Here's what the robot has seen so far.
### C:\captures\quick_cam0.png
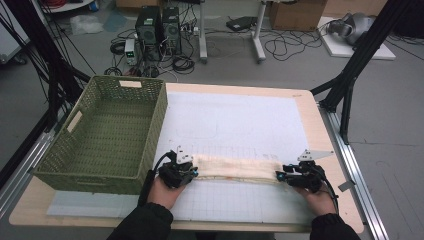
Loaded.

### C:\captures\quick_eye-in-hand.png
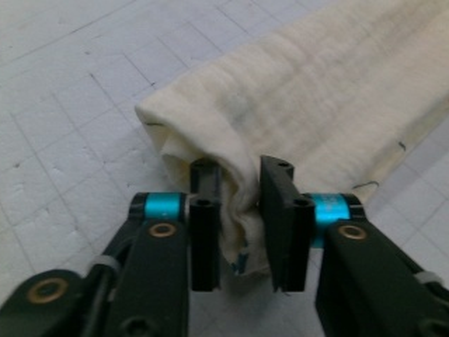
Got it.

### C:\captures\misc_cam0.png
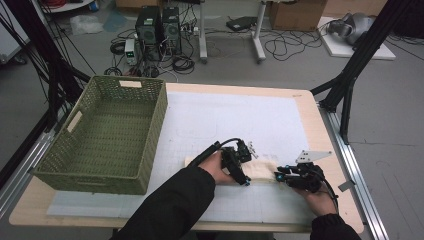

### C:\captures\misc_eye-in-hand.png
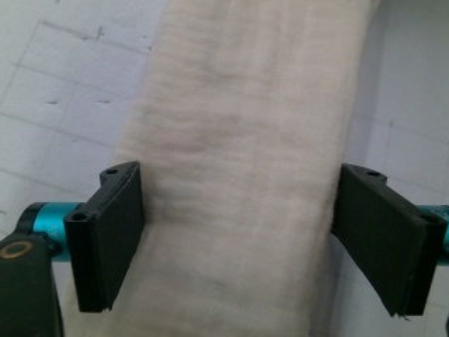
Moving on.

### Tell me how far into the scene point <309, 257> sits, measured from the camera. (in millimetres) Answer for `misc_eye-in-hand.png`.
85 mm

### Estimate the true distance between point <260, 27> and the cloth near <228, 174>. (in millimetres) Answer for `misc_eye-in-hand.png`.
51 mm

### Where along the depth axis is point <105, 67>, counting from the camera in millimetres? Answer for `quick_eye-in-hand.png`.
145 mm

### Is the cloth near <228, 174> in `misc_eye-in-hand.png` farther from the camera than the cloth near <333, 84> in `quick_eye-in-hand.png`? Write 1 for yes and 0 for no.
0

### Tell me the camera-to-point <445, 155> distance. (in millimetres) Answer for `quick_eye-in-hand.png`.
133 mm

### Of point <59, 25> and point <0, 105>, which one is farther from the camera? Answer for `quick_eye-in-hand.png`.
Point <59, 25>

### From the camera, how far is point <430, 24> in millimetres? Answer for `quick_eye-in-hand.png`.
160 mm

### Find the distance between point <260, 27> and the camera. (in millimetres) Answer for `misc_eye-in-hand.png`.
101 mm

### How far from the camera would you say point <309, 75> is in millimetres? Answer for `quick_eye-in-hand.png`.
134 mm

